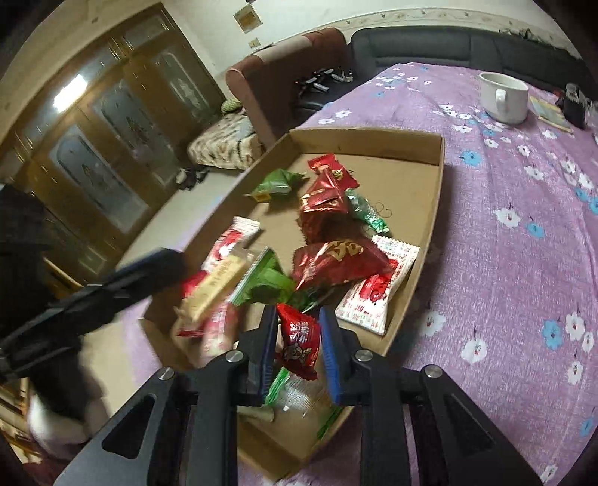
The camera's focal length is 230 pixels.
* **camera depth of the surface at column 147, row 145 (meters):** 2.19
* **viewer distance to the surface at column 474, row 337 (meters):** 0.11
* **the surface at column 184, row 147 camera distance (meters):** 2.56
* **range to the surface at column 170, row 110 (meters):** 2.20
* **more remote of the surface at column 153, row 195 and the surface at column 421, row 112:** surface at column 153, row 195
